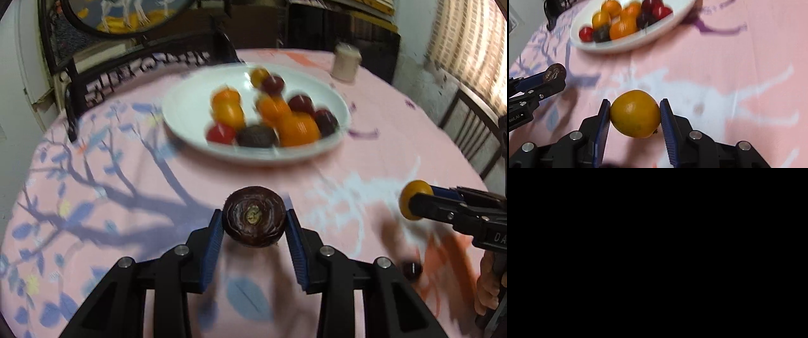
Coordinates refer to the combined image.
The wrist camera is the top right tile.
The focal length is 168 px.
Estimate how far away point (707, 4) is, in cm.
24.4
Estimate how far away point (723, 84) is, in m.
0.15
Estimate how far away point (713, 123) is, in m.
0.13
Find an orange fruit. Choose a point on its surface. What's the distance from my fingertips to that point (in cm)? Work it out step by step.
Where the fingertips would meet: at (638, 107), depth ≈ 12.9 cm
Orange fruit: at (635, 114), depth ≈ 10.7 cm
Forward = object depth − fingertip depth = 10.7 − 12.9 = -2.2 cm
Right of the fingertips ≈ -0.2 cm
Down from the fingertips ≈ -0.2 cm
Total distance = √(forward² + right² + down²) = √((-2.2)² + (-0.2)² + (-0.2)²) = 2.2 cm
